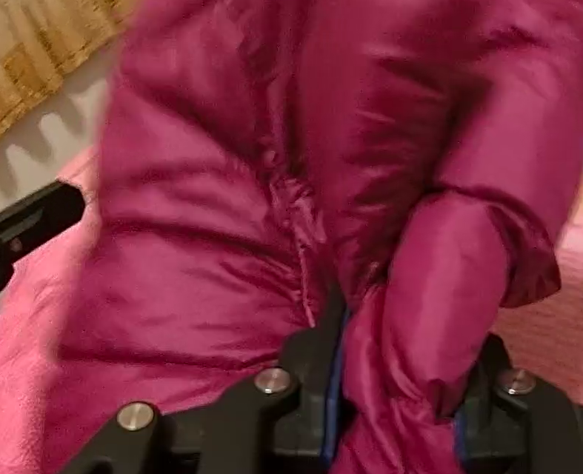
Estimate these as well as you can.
(1) Which one is farther, camera-wise: the spot at (552, 121) or the spot at (249, 196)?
Solution: The spot at (249, 196).
(2) How far away does the spot at (112, 272) sit from the point where this was shot in centimetres?
Solution: About 13.2 centimetres.
(3) How much further from the camera does the spot at (310, 171) appear to be than the spot at (353, 376) in centimetres?
Solution: About 3.0 centimetres.
(4) Which has the larger depth value, the spot at (424, 116) or the spot at (252, 312)?
Solution: The spot at (252, 312).
(5) Please compute the straight-line distance between the spot at (310, 171) and the spot at (353, 376). Report lengths in centimetres.
Solution: About 5.5 centimetres.
(6) What distance separates the spot at (252, 312) from the spot at (552, 121) in centimetres?
Solution: About 8.8 centimetres.
